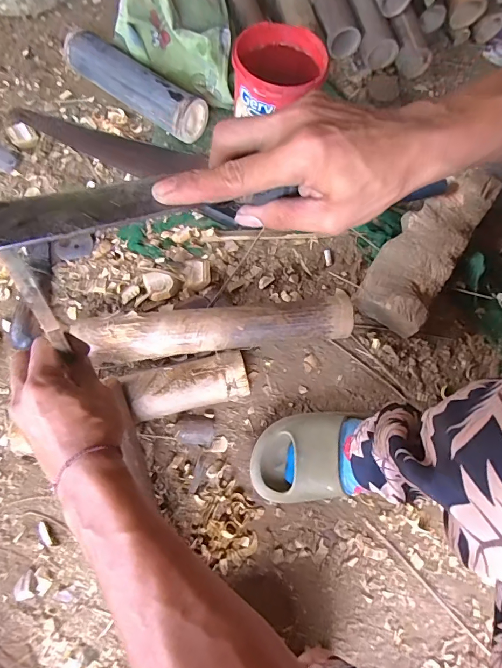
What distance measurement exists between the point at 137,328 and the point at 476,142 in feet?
1.405

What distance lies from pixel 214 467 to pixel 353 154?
0.440 meters

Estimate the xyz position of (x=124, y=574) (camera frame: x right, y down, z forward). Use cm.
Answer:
(-7.3, 14.0, 22.5)

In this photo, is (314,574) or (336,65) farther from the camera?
(336,65)

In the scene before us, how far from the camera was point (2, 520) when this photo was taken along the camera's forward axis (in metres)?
0.502

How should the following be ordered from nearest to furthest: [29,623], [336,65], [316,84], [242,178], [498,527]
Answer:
[498,527]
[242,178]
[29,623]
[316,84]
[336,65]

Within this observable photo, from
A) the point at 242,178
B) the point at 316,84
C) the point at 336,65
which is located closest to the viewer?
the point at 242,178

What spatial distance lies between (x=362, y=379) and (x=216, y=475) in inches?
10.02

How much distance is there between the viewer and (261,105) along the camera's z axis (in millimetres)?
590

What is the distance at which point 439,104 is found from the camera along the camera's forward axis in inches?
9.30

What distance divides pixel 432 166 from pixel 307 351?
384mm

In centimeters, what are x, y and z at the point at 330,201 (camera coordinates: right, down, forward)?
(4.7, -7.9, 23.2)

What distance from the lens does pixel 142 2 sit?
25.51 inches

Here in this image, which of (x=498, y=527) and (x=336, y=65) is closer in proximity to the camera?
(x=498, y=527)

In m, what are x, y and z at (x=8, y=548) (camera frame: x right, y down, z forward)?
(-0.308, 0.273, 0.493)

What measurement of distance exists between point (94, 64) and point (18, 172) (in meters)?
0.233

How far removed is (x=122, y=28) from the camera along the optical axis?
2.275 ft

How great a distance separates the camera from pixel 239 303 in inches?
24.16

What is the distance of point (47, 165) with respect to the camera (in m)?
0.670

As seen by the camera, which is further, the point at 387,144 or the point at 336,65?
the point at 336,65

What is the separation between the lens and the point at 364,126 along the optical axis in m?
0.223

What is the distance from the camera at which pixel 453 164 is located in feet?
0.774

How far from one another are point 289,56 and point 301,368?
0.508 m
